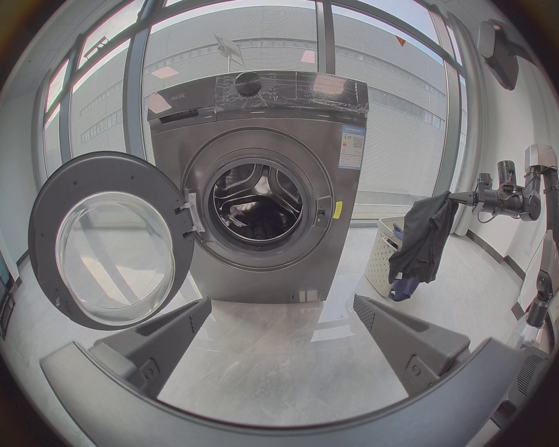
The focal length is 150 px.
I'd like the distance from the camera to pixel (330, 134). Use millimetres. Tell me briefly.
Somewhere near 324 mm.
Which is farther out, pixel (198, 273) or pixel (405, 158)? Answer in a sentence.
Pixel (405, 158) sits farther back.
What is the depth value of pixel (222, 104), in millimetres? Tell me briefly.
Looks like 280 mm.
Estimate the camera's range to pixel (195, 352). Use millimetres. Answer in a sentence.
That's 423 mm.
How far from the camera would you say pixel (378, 168) is, in millimetres? Tell me briefly.
Looks like 1133 mm.
Estimate how far pixel (195, 352) lies from pixel (222, 104) in the physical scene. Use millimetres. Tell me briefly.
Roughly 811 mm in a straight line.
Estimate the true distance between pixel (330, 134) and pixel (405, 158). Use millimetres. Tell me briefly.
1349 mm or so.
